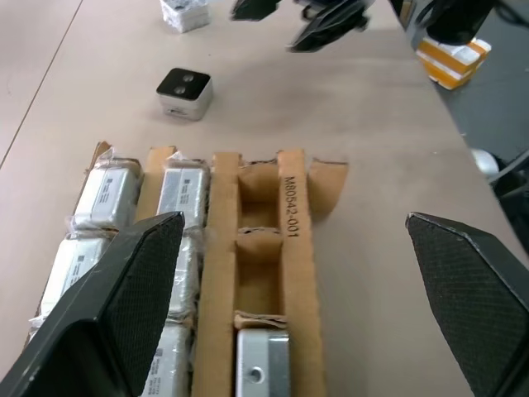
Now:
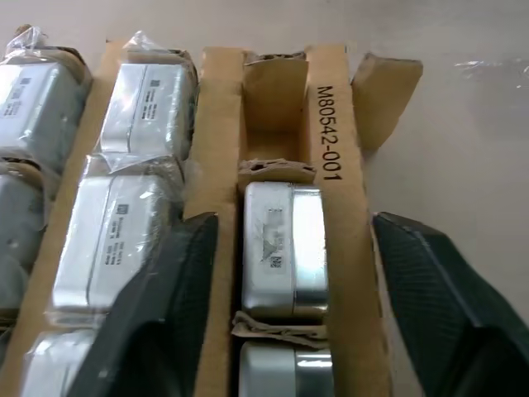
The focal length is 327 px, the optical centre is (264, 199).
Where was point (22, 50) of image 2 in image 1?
[107, 161]
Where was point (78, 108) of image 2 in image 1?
[137, 194]
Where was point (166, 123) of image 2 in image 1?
[194, 206]
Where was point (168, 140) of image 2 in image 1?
[196, 216]
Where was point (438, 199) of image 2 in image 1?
[367, 246]
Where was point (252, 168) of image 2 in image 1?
[244, 232]
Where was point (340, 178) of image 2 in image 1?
[297, 235]
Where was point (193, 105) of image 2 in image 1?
[208, 191]
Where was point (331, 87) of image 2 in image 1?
[293, 177]
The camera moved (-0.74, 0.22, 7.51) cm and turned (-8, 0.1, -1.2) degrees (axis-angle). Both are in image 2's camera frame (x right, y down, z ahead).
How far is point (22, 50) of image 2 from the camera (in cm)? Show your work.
Match in image 1: (107, 161)
Lens distortion: small
With the camera's turn undone = (107, 161) rotated by (8, -0.1, 1.2) degrees = (103, 110)
Shift in x = 103 - 22 = 81 px
Pixels from centre = 103 - 264 = -161 px
Depth = (focal length * move right - pixels from centre * move ahead) / shift = (327 * (-0.74) - (-161) * 7.51) / 81 = (-241.98 - (-1209.11)) / 81 = 967.13 / 81 = 11.9 cm
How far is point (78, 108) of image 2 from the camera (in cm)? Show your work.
Match in image 1: (137, 194)
Lens distortion: small
With the camera's turn undone = (137, 194) rotated by (8, -0.1, 1.2) degrees = (135, 145)
Shift in x = 135 - 78 = 57 px
Pixels from centre = 135 - 264 = -129 px
Depth = (focal length * move right - pixels from centre * move ahead) / shift = (327 * (-0.74) - (-129) * 7.51) / 57 = (-241.98 - (-968.79)) / 57 = 726.81 / 57 = 12.8 cm
